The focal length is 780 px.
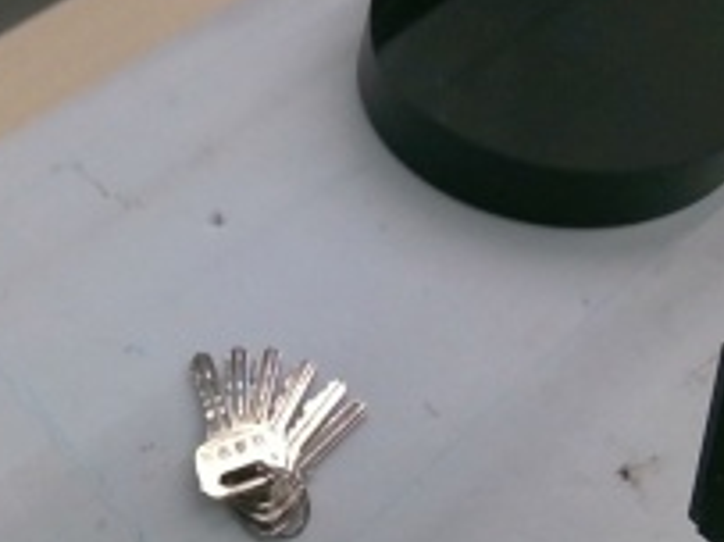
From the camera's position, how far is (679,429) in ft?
0.79

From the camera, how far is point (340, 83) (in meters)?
0.32

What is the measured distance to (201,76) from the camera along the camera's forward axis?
318 mm

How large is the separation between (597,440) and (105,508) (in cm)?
14.6

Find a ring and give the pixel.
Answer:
[269,436]

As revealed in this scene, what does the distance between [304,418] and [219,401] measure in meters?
0.03

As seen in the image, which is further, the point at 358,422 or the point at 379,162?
the point at 379,162

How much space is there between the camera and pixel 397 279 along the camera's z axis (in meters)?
0.27

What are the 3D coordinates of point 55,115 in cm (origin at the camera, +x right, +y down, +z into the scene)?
(-12.4, -6.3, 30.3)

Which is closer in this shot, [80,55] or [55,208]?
[55,208]

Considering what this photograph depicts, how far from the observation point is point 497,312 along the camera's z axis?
26.1cm

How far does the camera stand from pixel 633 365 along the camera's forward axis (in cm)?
25.2

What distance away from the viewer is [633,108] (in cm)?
31.6

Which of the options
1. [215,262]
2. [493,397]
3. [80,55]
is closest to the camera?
[493,397]

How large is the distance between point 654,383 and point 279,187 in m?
0.14

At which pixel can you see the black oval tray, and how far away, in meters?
(636, 62), 0.330 meters

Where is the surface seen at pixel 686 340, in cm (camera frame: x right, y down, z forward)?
(10.0, 2.2, 25.8)

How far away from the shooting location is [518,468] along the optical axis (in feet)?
0.76

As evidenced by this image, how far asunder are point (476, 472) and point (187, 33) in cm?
22.0
